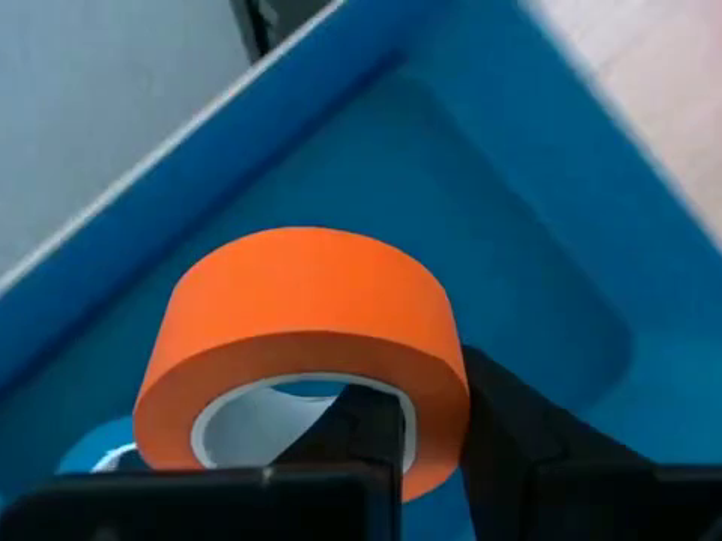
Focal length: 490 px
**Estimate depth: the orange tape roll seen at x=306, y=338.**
Approx. 7.1 centimeters

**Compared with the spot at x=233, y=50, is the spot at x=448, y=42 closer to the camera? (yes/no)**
Yes

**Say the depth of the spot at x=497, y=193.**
Approx. 20.1 centimeters

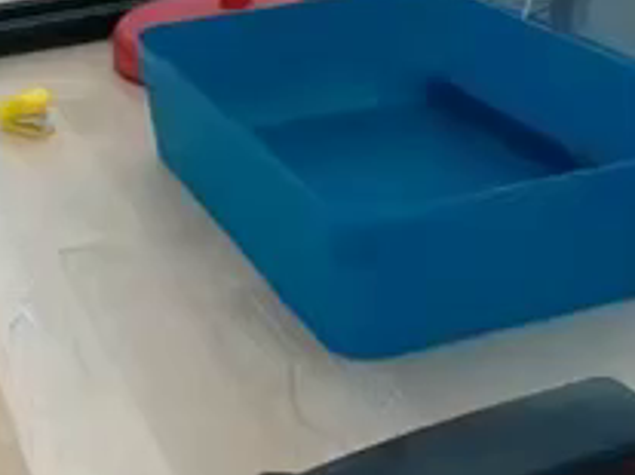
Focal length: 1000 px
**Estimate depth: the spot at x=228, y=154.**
Approx. 44.3 centimeters

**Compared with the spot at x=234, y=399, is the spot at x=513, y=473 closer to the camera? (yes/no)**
Yes

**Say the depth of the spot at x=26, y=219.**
Approx. 49.2 centimeters

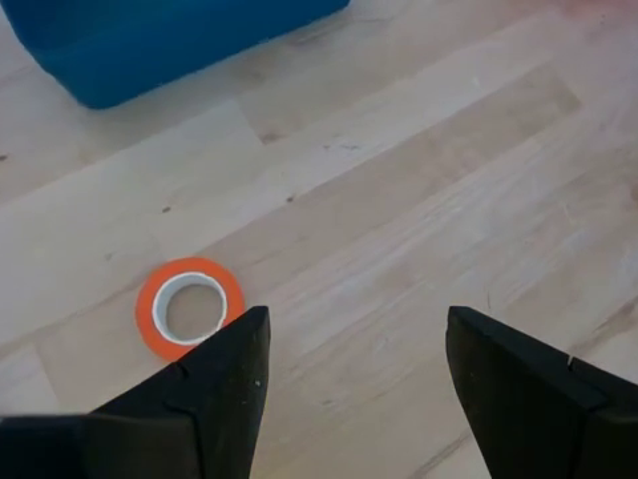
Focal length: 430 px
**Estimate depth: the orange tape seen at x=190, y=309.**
Approx. 26.9 centimeters

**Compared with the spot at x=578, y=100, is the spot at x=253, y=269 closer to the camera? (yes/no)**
Yes

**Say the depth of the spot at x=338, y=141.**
Approx. 32.1 centimeters

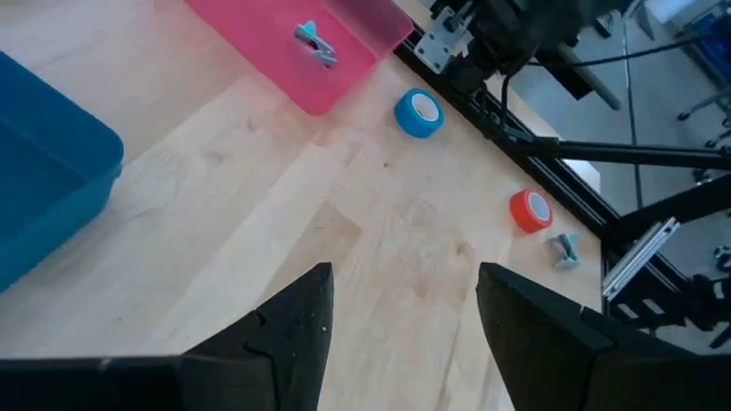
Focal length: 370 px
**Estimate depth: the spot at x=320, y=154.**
Approx. 38.3 centimeters

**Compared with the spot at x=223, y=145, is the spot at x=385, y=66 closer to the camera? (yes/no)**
No

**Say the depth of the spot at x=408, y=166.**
Approx. 44.3 centimeters

